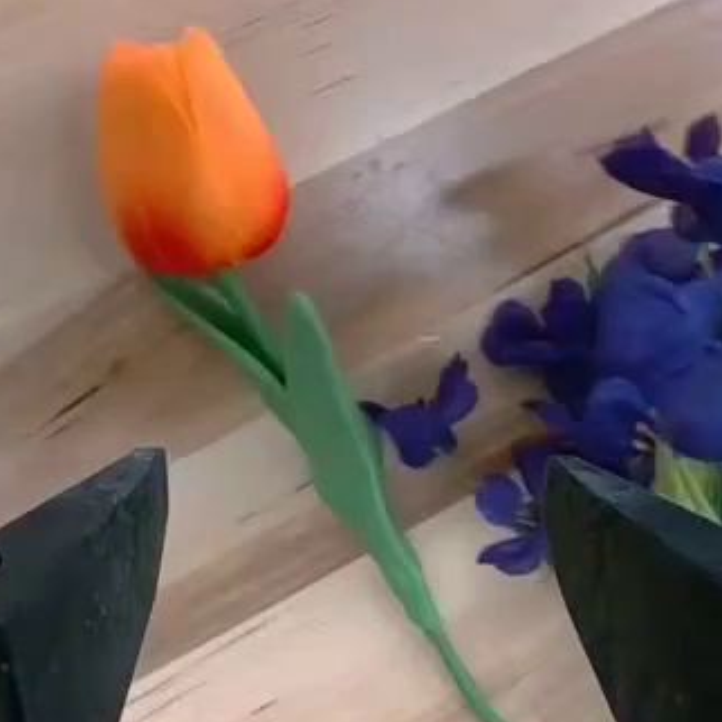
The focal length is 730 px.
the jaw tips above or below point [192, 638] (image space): above
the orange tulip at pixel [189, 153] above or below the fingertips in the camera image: above
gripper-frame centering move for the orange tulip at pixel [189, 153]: left: 2.9 centimeters, up: 4.7 centimeters
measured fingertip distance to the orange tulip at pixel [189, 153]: 6.4 centimeters
